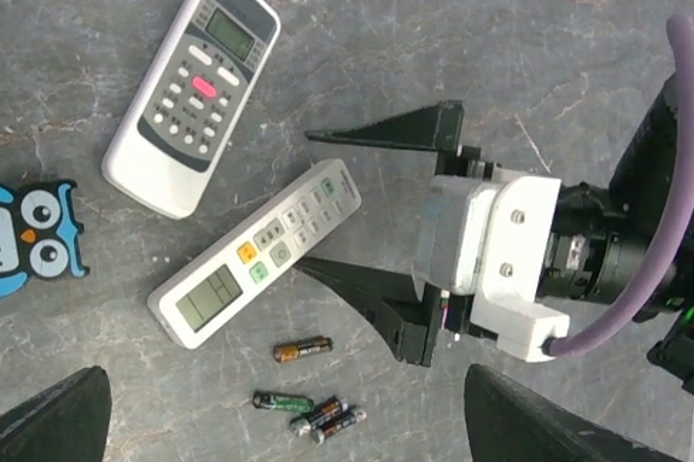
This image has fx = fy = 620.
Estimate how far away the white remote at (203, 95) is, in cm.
32.5
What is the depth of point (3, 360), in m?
0.30
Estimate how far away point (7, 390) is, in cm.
30.4
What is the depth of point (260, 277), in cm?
35.6
